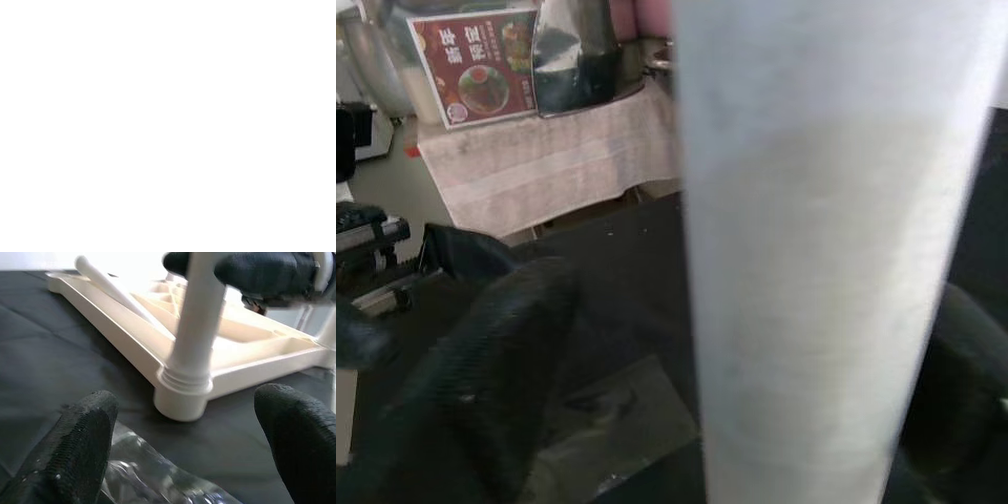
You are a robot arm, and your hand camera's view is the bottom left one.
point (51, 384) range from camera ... 270 millimeters.
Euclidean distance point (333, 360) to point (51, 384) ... 467 millimeters.
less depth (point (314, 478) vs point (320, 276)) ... Point (314, 478).
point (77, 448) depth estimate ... 65 millimeters.
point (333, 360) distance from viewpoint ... 456 millimeters.
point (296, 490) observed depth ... 75 millimeters.
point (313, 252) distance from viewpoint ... 213 millimeters.
